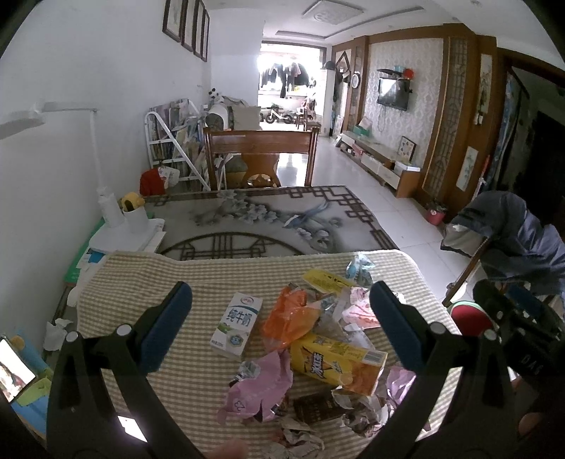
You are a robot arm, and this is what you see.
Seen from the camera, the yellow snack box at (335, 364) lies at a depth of 0.223 metres.
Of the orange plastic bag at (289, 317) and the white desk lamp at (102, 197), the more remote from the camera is the white desk lamp.
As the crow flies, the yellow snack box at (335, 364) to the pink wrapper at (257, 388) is 0.101 metres.
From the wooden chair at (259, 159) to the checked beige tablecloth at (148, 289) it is 0.574 metres.
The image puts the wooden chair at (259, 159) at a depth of 0.763 metres.
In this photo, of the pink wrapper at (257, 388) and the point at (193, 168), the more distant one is the point at (193, 168).
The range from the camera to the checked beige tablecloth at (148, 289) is 0.351 metres.
